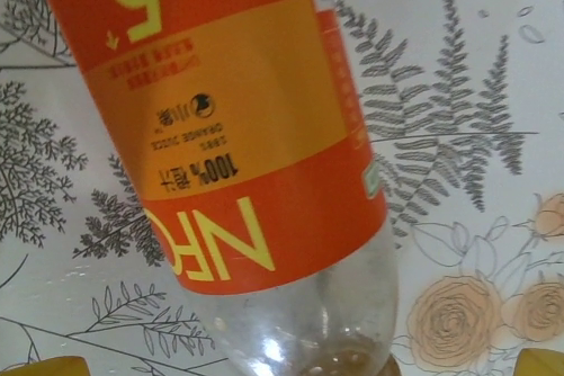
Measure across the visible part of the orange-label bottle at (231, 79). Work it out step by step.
Actual size ≈ 5.1 cm
Opposite edges: (110, 136), (338, 31)
Size in the image = √((338 − 110)² + (136 − 31)²) = 251 px
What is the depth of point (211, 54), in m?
0.076
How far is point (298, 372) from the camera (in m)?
0.109
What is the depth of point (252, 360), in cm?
10.7
